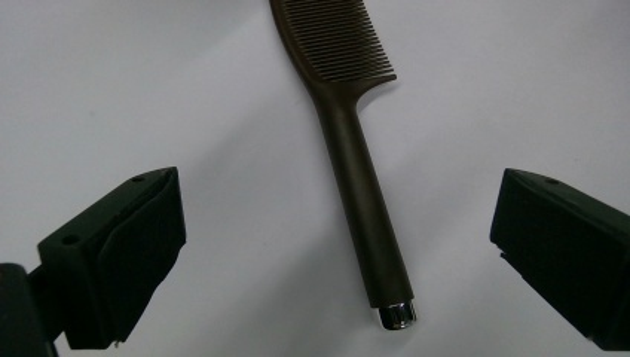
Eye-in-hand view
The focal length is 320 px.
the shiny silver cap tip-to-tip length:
0.6 in
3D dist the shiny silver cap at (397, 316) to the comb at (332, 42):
5.4 in
